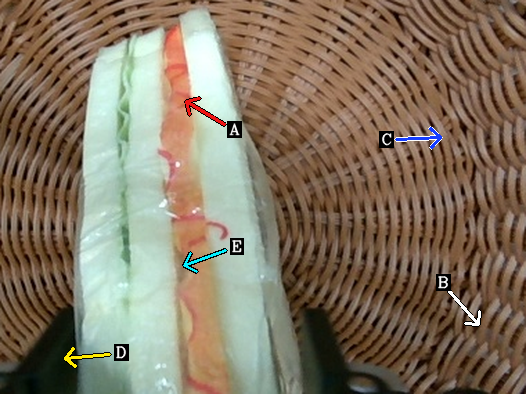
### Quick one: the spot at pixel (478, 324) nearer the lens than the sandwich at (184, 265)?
No

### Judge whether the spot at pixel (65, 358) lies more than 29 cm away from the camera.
No

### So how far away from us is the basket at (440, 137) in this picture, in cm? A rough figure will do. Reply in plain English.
That's 22 cm.

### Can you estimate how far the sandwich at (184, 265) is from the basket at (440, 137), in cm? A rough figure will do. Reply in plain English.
Close to 13 cm.

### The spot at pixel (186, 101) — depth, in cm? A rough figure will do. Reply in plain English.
Approximately 16 cm.

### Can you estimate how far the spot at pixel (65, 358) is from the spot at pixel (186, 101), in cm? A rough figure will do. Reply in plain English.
I get 8 cm.

